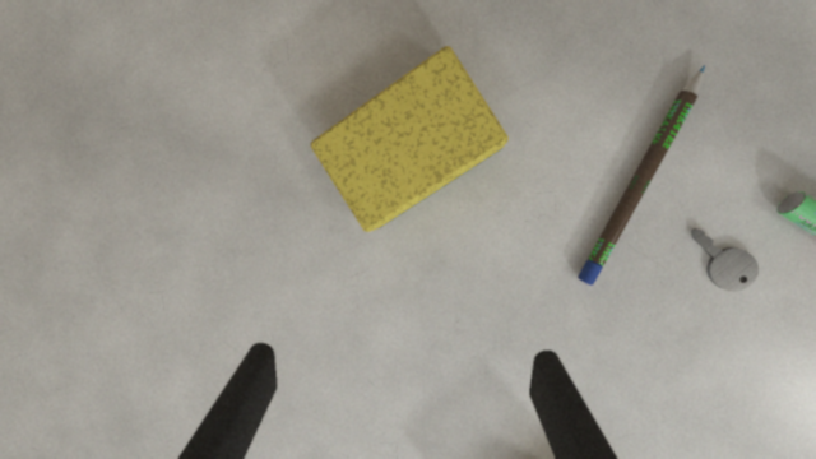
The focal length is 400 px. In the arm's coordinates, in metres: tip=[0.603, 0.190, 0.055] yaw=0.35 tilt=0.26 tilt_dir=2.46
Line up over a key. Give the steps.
Key: pixel (727, 264)
Going straight down, the gripper lands at: (430, 294)
Error right in the picture ≈ 0.160 m
Error up in the picture ≈ 0.027 m
Picture right, in the arm's axes = (cos(yaw), sin(yaw)) = (cos(0.35), sin(0.35)) = (0.939, 0.343)
Picture up, in the arm's axes = (-sin(yaw), cos(yaw)) = (-0.343, 0.939)
Move = error right * picture right + error up * picture up = 0.160 * (0.939, 0.343) + 0.027 * (-0.343, 0.939) = (0.141, 0.080) m
Target = tip + move = (0.603, 0.190) + (0.141, 0.080) = (0.744, 0.270) m
Distance to move = sqrt(0.141^2 + 0.080^2) = 0.162 m
Lined up already (within 0.02 m)? 0.162 >= 0.02, so no
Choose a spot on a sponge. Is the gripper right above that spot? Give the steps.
Sponge: pixel (409, 140)
Going straight down, the gripper lands at: (430, 294)
Error right in the picture ≈ -0.010 m
Error up in the picture ≈ 0.088 m
Picture right, in the arm's axes = (cos(yaw), sin(yaw)) = (cos(0.35), sin(0.35)) = (0.939, 0.343)
Picture up, in the arm's axes = (-sin(yaw), cos(yaw)) = (-0.343, 0.939)
Move = error right * picture right + error up * picture up = -0.010 * (0.939, 0.343) + 0.088 * (-0.343, 0.939) = (-0.040, 0.079) m
Target = tip + move = (0.603, 0.190) + (-0.040, 0.079) = (0.563, 0.269) m
Distance to move = sqrt((-0.040)^2 + 0.079^2) = 0.089 m
Lined up (within 0.02 m)? 0.089 >= 0.02, so no
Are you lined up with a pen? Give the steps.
Pen: pixel (641, 180)
Going straight down, the gripper lands at: (430, 294)
Error right in the picture ≈ 0.111 m
Error up in the picture ≈ 0.071 m
Picture right, in the arm's axes = (cos(yaw), sin(yaw)) = (cos(0.35), sin(0.35)) = (0.939, 0.343)
Picture up, in the arm's axes = (-sin(yaw), cos(yaw)) = (-0.343, 0.939)
Move = error right * picture right + error up * picture up = 0.111 * (0.939, 0.343) + 0.071 * (-0.343, 0.939) = (0.080, 0.105) m
Target = tip + move = (0.603, 0.190) + (0.080, 0.105) = (0.683, 0.295) m
Distance to move = sqrt(0.080^2 + 0.105^2) = 0.132 m
Lined up (within 0.02 m)? 0.132 >= 0.02, so no
